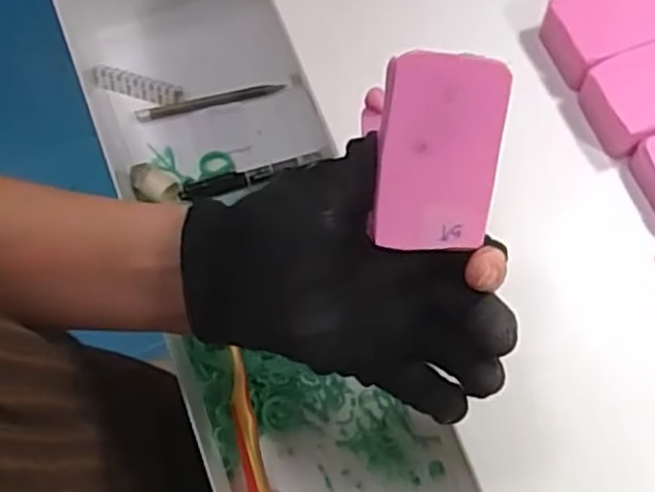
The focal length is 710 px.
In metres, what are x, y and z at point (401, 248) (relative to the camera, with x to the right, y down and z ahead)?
(0.029, 0.002, 0.284)

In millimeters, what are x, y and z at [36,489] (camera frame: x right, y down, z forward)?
(-104, 88, 250)

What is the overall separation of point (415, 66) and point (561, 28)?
0.551 ft

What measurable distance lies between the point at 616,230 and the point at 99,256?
0.250 m

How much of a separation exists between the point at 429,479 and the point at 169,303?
202 millimetres

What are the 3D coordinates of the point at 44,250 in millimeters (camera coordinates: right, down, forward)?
(-122, 4, 316)

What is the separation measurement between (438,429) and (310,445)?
0.080 meters

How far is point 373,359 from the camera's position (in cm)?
29.7

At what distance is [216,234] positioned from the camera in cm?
29.4

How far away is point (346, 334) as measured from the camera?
11.57 inches

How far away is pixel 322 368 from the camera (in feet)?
1.009

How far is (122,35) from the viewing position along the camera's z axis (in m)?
0.567

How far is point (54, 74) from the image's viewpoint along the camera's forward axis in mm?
1746

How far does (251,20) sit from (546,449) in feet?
1.261

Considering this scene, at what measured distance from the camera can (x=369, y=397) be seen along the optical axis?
44.5 centimetres

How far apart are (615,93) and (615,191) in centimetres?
4.9

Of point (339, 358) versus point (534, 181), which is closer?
point (339, 358)

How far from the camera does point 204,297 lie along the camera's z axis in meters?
0.299

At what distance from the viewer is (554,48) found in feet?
1.315
